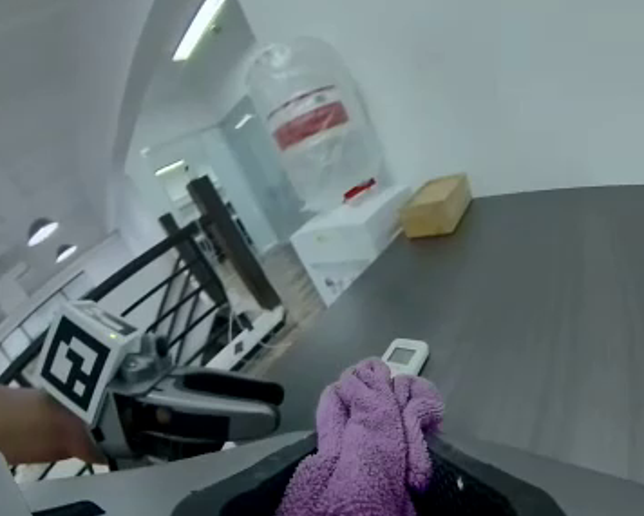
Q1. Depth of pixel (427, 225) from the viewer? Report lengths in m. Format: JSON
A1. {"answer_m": 0.585}

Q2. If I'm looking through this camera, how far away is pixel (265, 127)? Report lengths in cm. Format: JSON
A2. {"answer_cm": 72.7}

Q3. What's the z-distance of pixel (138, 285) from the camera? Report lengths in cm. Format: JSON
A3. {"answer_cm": 251.7}

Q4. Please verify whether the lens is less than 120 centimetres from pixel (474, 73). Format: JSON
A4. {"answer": true}

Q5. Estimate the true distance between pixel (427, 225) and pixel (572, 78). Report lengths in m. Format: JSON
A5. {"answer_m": 0.478}

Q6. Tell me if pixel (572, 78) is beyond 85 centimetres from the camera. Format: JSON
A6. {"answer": false}

